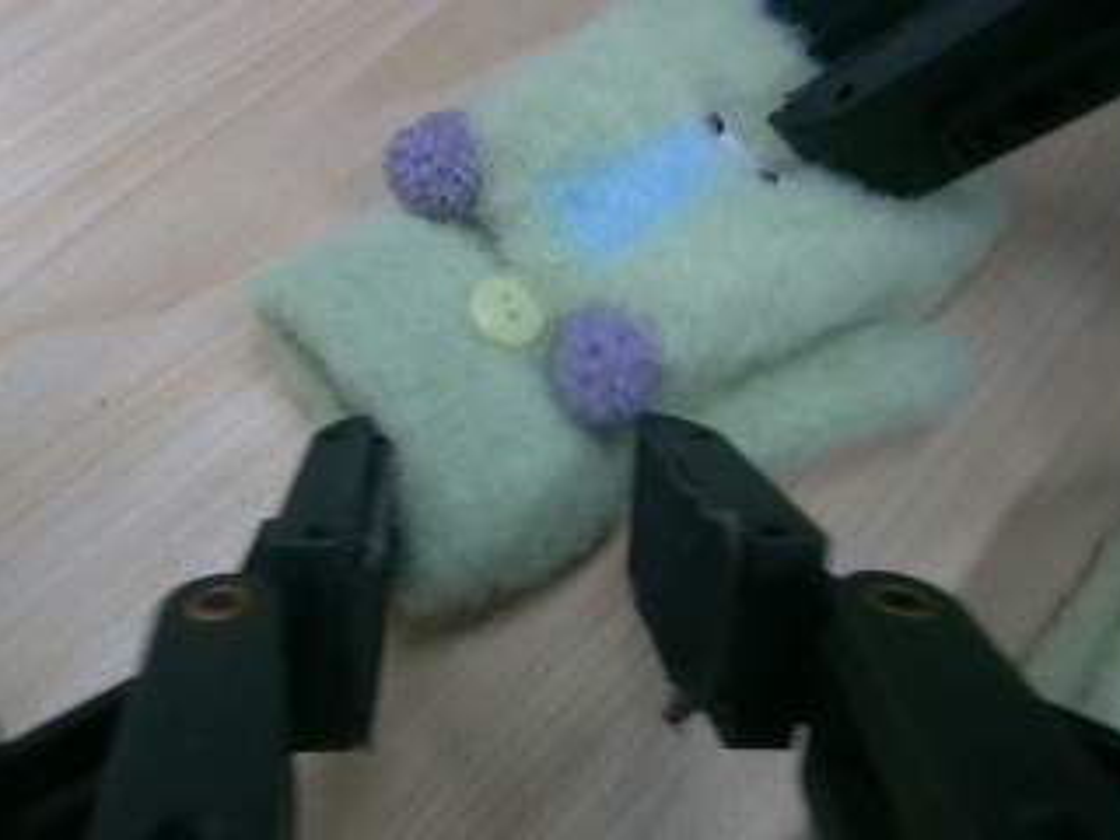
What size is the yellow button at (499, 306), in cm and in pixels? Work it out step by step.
Physical size ≈ 1.2 cm
Edges: (480, 280), (529, 344)
Apparent size = √((529 - 480)² + (344 - 280)²) = 81 px
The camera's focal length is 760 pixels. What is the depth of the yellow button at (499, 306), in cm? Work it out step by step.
Distance = focal length × physical size / apparent size = 760 × 1.2 / 81 = 11.3 cm
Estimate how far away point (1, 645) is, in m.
0.104
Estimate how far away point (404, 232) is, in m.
0.114
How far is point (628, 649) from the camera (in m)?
0.109
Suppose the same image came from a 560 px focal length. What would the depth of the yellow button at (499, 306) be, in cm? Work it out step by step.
Distance = focal length × physical size / apparent size = 560 × 1.2 / 81 = 8.3 cm
